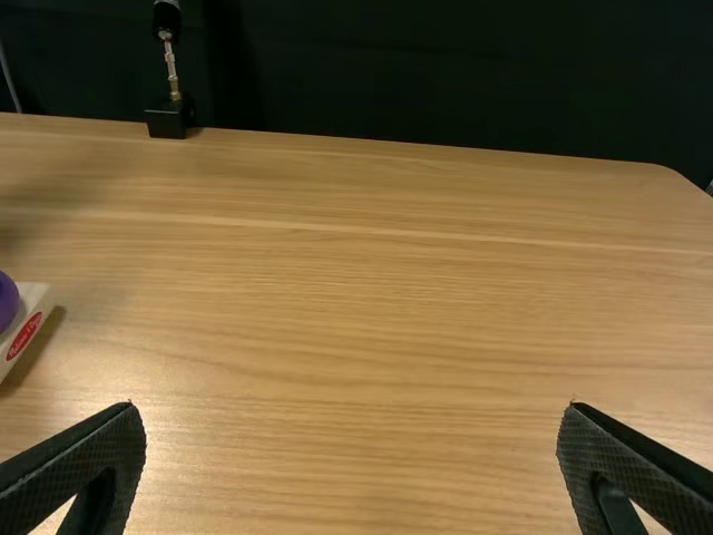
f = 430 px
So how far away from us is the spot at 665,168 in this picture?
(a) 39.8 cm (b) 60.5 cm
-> b
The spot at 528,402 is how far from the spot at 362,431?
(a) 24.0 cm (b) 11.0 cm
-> b
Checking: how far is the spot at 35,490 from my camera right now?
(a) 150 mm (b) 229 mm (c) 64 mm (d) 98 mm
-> c
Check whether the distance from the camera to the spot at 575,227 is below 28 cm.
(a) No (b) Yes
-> a
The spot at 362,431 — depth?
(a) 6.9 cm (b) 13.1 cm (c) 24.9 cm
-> c
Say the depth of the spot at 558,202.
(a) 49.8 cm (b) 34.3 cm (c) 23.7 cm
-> a
